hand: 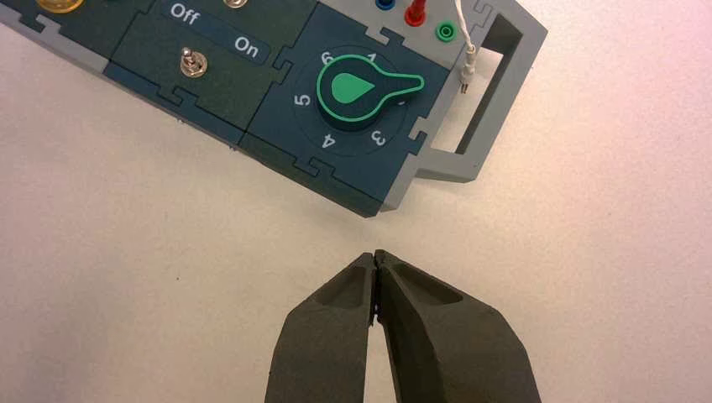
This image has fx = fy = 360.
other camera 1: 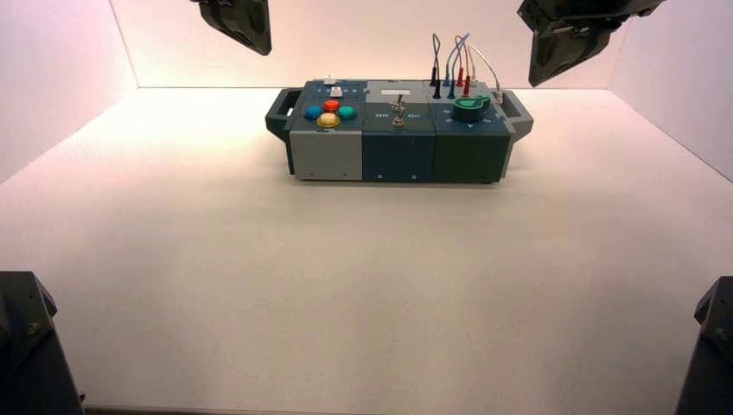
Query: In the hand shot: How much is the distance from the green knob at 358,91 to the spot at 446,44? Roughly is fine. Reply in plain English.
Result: They're about 3 inches apart.
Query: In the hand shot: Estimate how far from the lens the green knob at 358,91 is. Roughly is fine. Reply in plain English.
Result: 8 inches.
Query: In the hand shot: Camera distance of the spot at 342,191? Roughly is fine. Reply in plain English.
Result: Roughly 9 inches.
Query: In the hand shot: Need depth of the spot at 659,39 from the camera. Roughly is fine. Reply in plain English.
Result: Around 13 inches.
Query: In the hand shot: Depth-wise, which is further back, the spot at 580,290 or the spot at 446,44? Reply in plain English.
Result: The spot at 580,290 is further.
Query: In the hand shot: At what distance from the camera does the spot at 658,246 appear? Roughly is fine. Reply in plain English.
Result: Around 13 inches.
